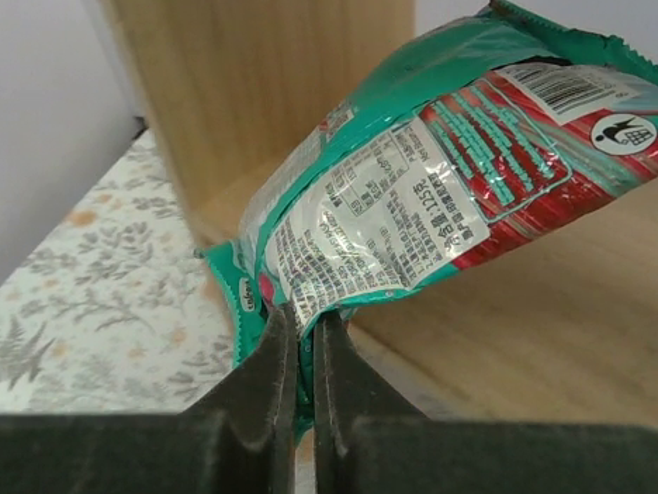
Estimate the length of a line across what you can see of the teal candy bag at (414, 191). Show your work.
Physical span ≈ 12.6 cm
Endpoints: (231, 306), (637, 53)
Span in the image = √((637 - 231)² + (306 - 53)²) = 478 px
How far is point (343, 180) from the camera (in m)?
0.144
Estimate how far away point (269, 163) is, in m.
0.326
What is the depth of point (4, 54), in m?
0.596
